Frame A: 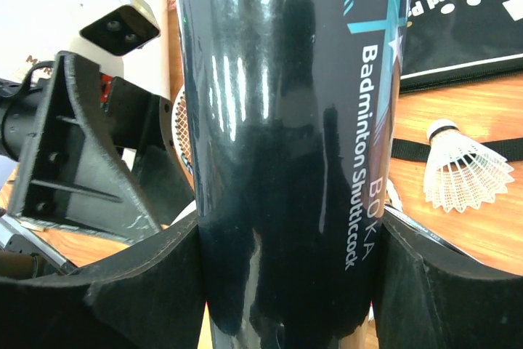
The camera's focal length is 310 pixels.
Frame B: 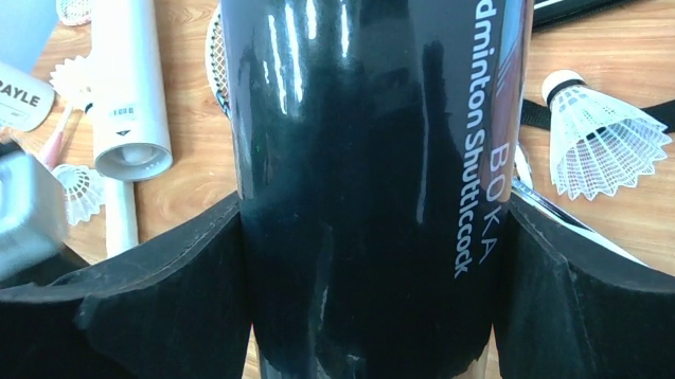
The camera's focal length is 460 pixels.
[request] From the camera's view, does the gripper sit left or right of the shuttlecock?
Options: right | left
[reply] left
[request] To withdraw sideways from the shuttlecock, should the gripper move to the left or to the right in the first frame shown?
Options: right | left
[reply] left
